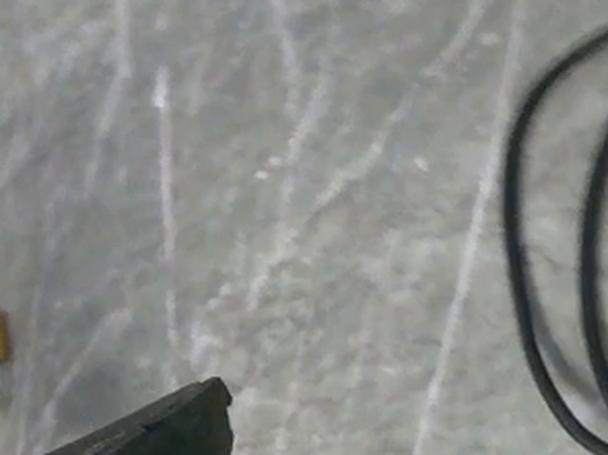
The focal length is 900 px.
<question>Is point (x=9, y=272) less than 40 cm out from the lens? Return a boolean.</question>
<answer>False</answer>
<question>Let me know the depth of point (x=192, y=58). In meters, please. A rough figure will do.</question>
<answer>About 0.47 m from the camera.</answer>
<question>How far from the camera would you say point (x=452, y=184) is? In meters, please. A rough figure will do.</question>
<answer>Around 0.34 m.</answer>
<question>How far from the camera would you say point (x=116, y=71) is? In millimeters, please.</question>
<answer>The camera is 517 mm from point (x=116, y=71).</answer>
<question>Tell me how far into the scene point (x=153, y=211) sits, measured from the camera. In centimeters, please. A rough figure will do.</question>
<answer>Looks like 48 cm.</answer>
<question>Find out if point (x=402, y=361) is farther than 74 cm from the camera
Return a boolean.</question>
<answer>False</answer>
